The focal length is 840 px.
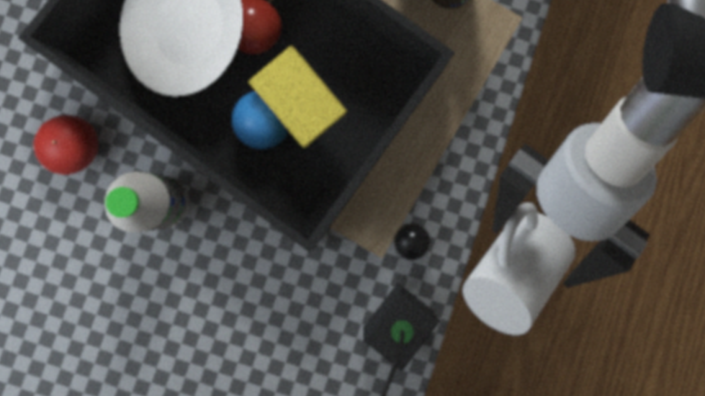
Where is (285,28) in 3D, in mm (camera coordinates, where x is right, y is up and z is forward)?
(-80, 204, 993)

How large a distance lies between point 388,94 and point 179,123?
25.0 cm

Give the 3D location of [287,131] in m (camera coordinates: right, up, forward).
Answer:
(-0.074, 0.077, 0.955)

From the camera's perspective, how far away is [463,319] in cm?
165.2

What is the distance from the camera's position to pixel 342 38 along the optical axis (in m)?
0.993

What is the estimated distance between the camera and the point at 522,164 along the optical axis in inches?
25.68

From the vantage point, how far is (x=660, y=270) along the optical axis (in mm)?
1649

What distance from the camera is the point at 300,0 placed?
3.259ft

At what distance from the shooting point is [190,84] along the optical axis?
3.077 feet

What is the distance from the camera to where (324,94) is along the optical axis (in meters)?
0.904

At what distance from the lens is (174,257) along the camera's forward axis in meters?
0.997

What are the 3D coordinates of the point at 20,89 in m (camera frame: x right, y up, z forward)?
(-0.393, 0.131, 0.999)

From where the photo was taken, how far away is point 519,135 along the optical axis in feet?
5.422
